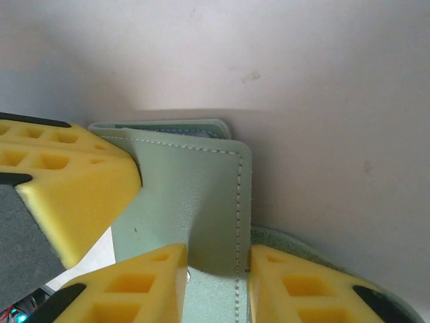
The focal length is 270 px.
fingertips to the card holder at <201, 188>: 2.5 cm.
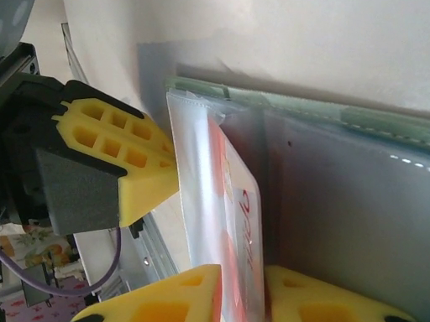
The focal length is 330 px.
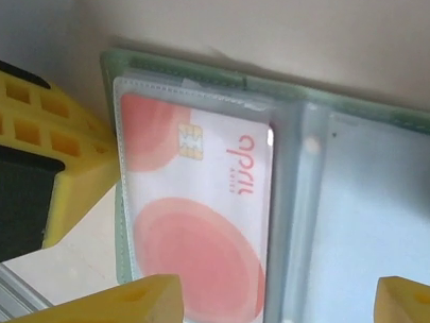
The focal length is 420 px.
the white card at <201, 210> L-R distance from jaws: 2.5 cm left.
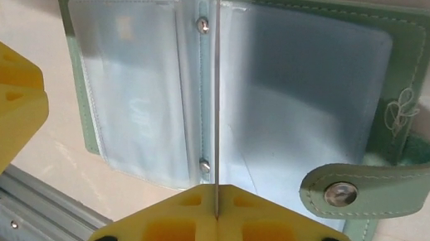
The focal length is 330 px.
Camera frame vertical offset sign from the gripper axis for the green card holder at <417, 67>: Up.
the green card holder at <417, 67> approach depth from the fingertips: 2.6 cm.
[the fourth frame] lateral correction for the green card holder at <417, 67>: Right.
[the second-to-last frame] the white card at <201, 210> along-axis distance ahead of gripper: 4.3 cm.
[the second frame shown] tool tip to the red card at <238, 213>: 2.1 cm.
